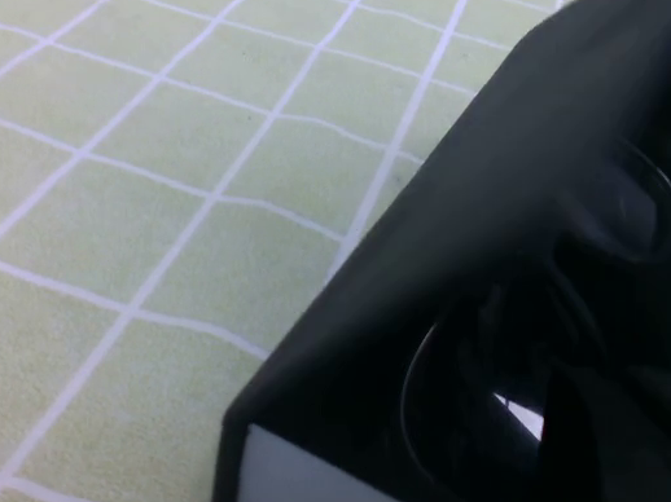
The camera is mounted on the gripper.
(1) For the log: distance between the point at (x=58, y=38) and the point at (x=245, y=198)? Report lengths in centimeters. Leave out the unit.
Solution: 9
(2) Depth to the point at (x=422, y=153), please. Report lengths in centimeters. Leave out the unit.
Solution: 24
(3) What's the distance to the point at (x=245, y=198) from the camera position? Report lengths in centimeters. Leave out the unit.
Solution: 21
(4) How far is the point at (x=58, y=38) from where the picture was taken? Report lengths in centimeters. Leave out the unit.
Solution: 25
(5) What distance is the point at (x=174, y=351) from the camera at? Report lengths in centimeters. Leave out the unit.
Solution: 16
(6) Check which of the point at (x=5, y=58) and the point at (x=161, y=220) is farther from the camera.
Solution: point at (x=5, y=58)
